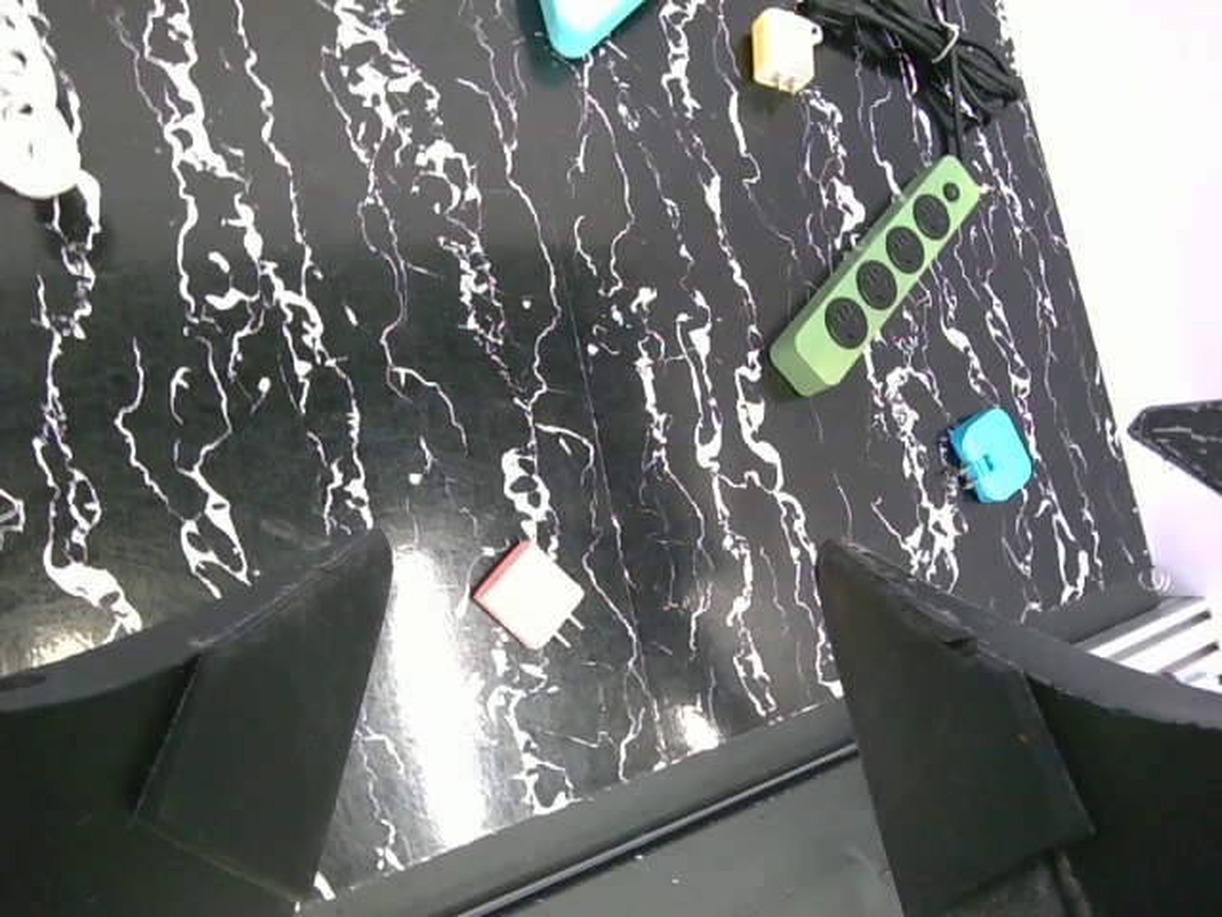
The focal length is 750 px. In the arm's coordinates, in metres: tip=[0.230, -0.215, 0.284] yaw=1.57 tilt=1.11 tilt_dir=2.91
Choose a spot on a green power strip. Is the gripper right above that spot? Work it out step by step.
Green power strip: at (821, 344)
Where the gripper would land: (389, 591)
Gap right in the picture ~ 0.267 m
Gap up in the picture ~ 0.170 m
Picture right, in the arm's axes = (cos(yaw), sin(yaw)) = (cos(1.57), sin(1.57)) = (0.001, 1.000)
Picture up, in the arm's axes = (-sin(yaw), cos(yaw)) = (-1.000, 0.001)
Move = gap right * picture right + gap up * picture up = 0.267 * (0.001, 1.000) + 0.170 * (-1.000, 0.001) = (-0.170, 0.267) m
New position = tip + move = (0.230, -0.215) + (-0.170, 0.267) = (0.060, 0.052) m
Length of the move = sqrt((-0.170)**2 + 0.267**2) = 0.317 m
Lined up (within 0.02 m)? 0.317 >= 0.02, so no
